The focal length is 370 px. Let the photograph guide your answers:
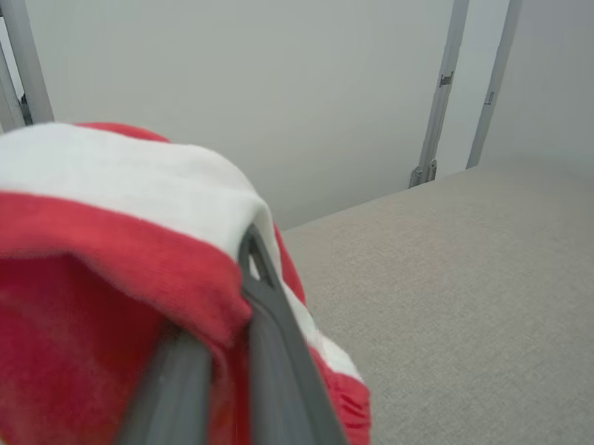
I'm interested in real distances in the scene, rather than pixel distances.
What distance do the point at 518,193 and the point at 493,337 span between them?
0.422 meters

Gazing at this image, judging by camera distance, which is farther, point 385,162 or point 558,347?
point 385,162

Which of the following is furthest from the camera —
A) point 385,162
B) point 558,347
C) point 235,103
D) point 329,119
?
point 385,162

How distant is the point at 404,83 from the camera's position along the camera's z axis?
101.5 centimetres

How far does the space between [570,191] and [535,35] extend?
15.00 inches

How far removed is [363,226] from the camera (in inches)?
23.97

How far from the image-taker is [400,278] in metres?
0.481

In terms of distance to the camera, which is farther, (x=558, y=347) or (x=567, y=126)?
(x=567, y=126)

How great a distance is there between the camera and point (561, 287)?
0.484 meters

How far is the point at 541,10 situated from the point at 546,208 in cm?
47.7

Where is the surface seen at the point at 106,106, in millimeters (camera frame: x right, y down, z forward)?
(-327, -201, 569)

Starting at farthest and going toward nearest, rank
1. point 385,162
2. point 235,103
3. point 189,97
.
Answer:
point 385,162, point 235,103, point 189,97

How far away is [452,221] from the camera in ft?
2.029

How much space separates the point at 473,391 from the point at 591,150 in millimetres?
742

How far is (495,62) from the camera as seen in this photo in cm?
96.8

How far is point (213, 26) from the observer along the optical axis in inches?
24.49

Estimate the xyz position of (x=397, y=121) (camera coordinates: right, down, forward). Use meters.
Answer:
(0.281, -0.289, 1.080)

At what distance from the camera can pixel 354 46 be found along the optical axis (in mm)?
846

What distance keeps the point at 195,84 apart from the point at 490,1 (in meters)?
0.755

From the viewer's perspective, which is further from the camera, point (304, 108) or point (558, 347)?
point (304, 108)

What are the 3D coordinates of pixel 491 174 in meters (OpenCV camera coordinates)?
(0.400, -0.101, 0.821)

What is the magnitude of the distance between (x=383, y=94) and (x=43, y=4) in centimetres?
79.5

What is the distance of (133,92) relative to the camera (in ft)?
1.920
